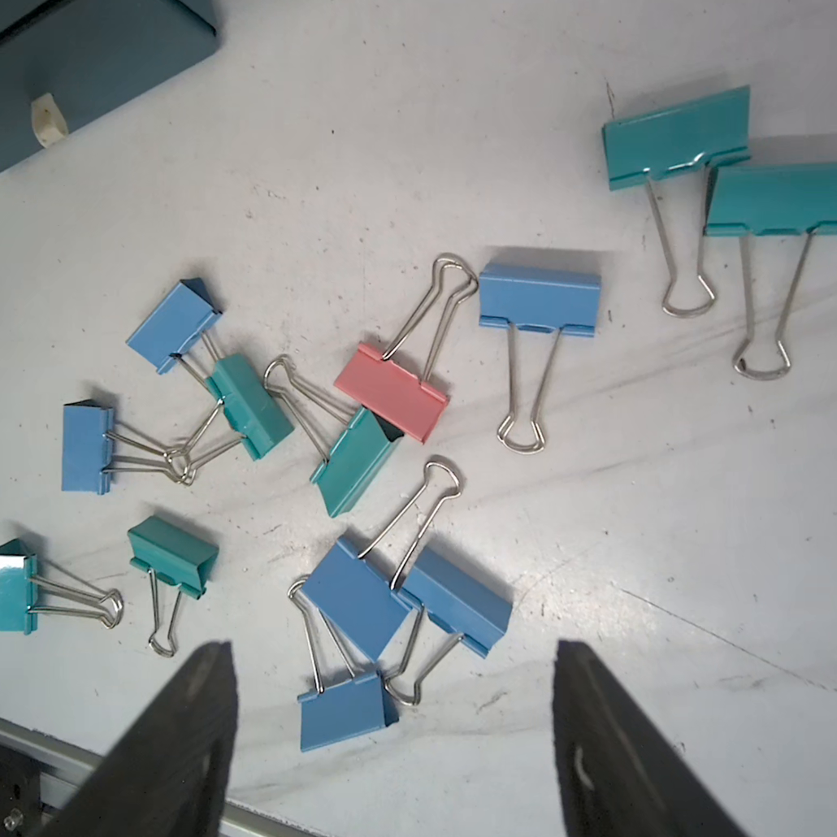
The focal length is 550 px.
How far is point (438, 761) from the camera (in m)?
0.285
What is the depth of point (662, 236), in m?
0.228
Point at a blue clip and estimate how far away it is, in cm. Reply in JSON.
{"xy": [183, 314], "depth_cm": 29.7}
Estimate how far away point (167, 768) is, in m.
0.067
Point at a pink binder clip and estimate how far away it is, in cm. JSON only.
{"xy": [383, 386], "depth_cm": 26.3}
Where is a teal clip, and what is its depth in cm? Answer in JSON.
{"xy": [768, 200], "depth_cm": 20.7}
